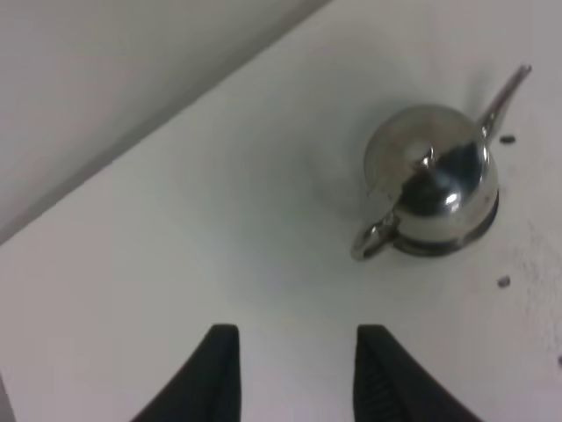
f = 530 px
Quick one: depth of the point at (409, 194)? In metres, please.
0.32
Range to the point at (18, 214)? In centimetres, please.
57
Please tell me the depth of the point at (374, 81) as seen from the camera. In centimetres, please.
45
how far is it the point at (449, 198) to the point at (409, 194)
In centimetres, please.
2
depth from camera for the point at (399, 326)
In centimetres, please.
39
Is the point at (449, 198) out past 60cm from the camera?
no
